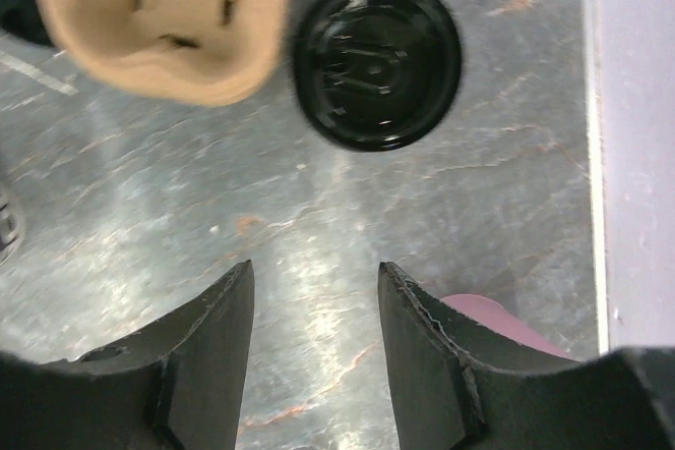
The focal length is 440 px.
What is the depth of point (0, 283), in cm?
28.9
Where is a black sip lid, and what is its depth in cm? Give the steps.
Pixel: (377, 54)
Opposite edges: (293, 63), (462, 63)
Size in the image = 462 - 293 = 169 px
Real size ~ 8.7 cm
Depth = focal length * real size / size in the image = 440 * 8.7 / 169 = 22.7 cm
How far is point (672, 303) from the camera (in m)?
0.339
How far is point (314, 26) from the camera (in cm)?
22.2
